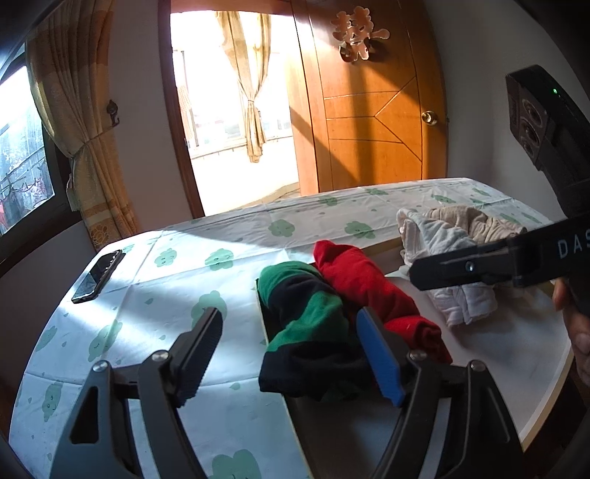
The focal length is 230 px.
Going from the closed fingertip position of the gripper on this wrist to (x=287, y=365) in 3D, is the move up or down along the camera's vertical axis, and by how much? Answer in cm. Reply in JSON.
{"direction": "down", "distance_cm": 2.1}

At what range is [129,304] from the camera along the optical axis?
0.725 feet

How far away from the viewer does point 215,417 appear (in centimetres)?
11.4

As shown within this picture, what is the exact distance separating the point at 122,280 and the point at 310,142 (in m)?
1.15

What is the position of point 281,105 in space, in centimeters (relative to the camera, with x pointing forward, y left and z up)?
(211.2, 6.9, 162.0)

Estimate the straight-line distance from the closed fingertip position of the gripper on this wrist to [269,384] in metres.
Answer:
0.04

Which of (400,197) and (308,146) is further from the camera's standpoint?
(308,146)

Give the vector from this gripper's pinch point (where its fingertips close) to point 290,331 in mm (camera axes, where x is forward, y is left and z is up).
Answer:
(-14, -2, -8)

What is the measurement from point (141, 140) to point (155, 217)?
0.32 meters

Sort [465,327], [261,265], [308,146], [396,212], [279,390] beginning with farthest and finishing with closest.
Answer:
1. [308,146]
2. [396,212]
3. [261,265]
4. [465,327]
5. [279,390]

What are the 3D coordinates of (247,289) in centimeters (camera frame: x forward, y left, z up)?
(22.8, 4.1, -3.8)

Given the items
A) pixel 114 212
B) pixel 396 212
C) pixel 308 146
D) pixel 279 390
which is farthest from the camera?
pixel 308 146

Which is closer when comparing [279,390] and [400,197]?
[279,390]

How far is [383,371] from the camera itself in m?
0.07

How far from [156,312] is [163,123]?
80.5 centimetres

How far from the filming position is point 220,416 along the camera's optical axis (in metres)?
0.11

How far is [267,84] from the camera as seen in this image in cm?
199.6

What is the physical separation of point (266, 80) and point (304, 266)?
2636mm

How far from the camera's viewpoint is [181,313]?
204mm

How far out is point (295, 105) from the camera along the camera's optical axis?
109.7 cm

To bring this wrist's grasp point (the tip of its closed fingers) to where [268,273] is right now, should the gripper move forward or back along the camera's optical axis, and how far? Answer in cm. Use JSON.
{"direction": "forward", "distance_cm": 4.1}

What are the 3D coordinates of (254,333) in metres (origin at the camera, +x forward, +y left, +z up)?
(0.177, 0.027, -0.067)

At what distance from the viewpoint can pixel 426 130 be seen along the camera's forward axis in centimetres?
62.6

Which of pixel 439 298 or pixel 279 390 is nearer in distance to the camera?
pixel 279 390

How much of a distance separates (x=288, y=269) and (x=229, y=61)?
2590 millimetres

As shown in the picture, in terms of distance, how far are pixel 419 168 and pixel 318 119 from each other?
1.849ft

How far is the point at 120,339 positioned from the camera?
17.4 cm
